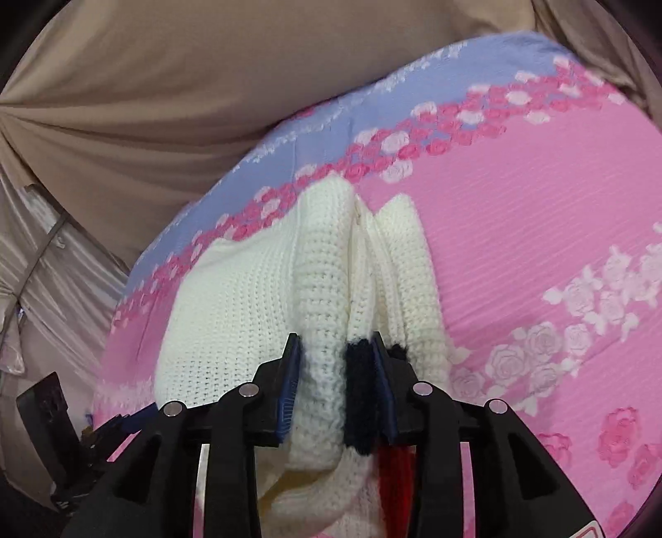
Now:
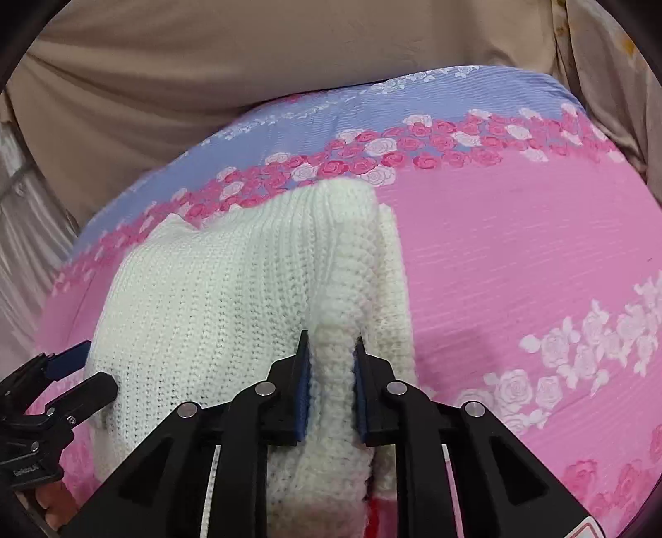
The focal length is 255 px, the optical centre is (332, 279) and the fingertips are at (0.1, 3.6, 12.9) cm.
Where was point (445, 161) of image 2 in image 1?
[455, 142]
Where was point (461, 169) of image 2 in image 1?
[470, 147]
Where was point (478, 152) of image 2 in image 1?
[483, 126]
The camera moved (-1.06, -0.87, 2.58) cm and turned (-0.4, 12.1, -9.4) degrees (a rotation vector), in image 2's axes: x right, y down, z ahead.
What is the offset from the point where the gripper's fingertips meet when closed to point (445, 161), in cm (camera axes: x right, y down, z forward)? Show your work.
Same point in image 1: (455, 142)
Lens distortion: too large to triangulate
Depth by eye ~ 22.2 cm
Right of the camera ~ 11.6 cm
Down from the camera ~ -12.1 cm
Offset = (right, down, depth) - fingertips = (11.6, -12.1, 22.2) - (0.1, 3.6, 12.9) = (11.5, -15.7, 9.3) cm
Between the fingers? no
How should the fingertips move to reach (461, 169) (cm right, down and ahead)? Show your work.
Same point in image 1: (470, 147)
Lens distortion: too large to triangulate
Depth by eye ~ 21.0 cm
Right of the camera ~ 12.7 cm
Down from the camera ~ -10.7 cm
Offset = (right, down, depth) - fingertips = (12.7, -10.7, 21.0) - (0.1, 3.6, 12.9) = (12.6, -14.3, 8.1) cm
Between the fingers? no
